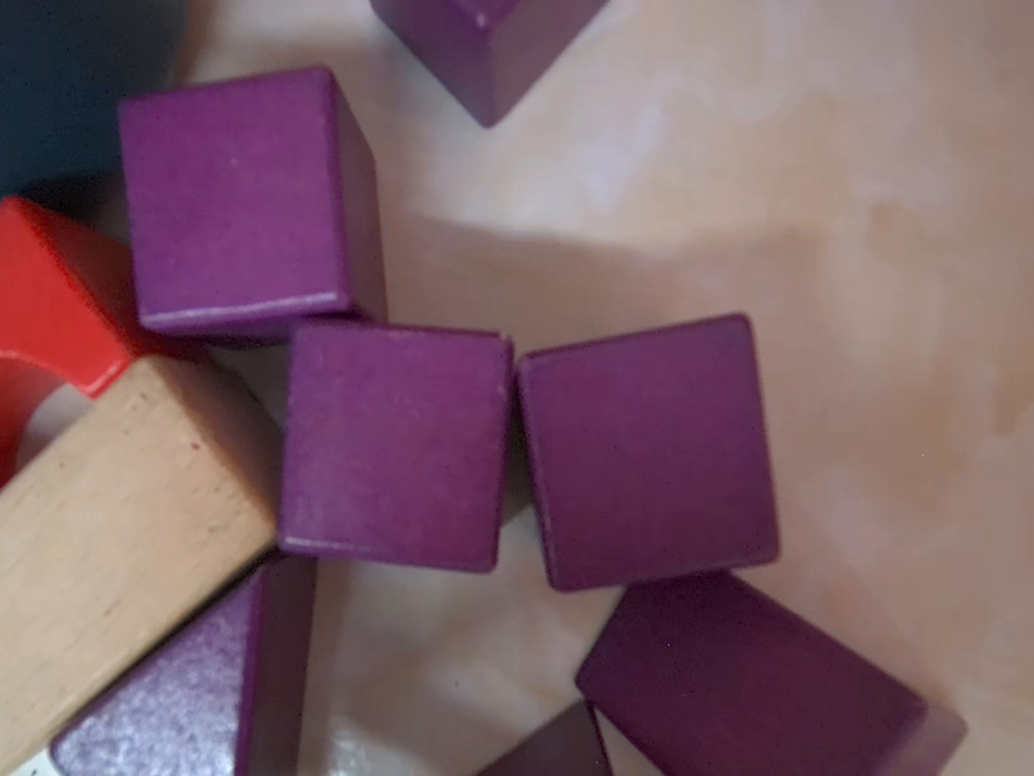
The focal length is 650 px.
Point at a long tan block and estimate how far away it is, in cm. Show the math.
Pixel: (136, 515)
Endpoints: (13, 477), (156, 641)
Apparent span = sqrt((156 - 13)**2 + (641 - 477)**2) = 218 px
Real span ~ 2.9 cm
Distance = focal length * real span / apparent span = 650 * 2.9 / 218 = 8.6 cm
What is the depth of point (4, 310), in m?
0.090
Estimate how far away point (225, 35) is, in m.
0.113
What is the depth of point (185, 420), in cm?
8.7
